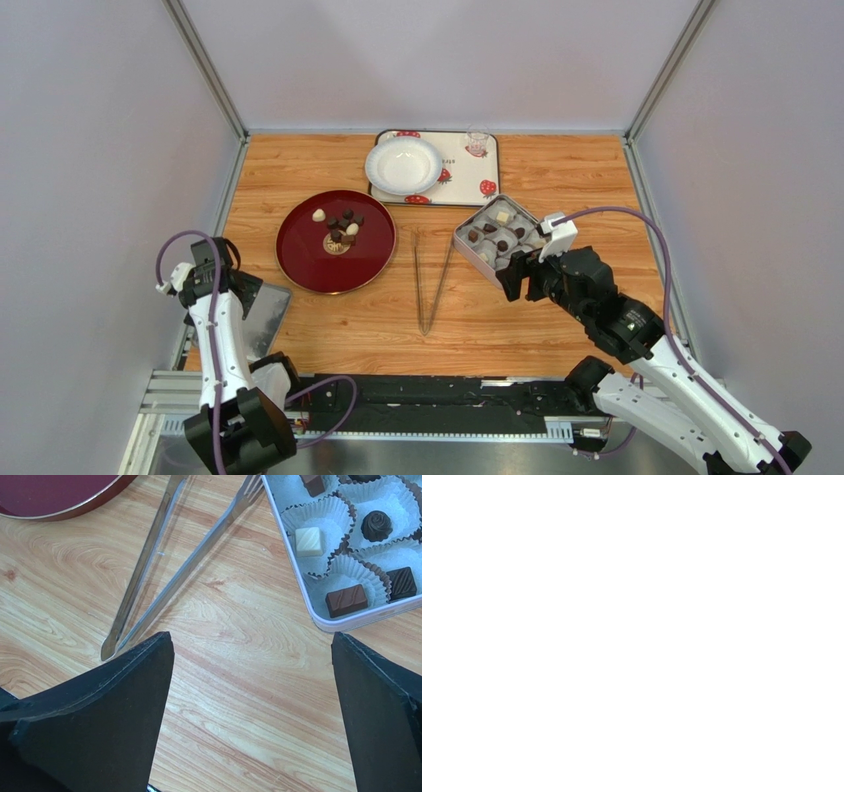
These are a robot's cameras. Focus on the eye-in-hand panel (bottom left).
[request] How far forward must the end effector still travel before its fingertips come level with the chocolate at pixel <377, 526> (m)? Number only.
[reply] 0.175
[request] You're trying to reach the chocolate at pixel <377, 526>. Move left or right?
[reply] right
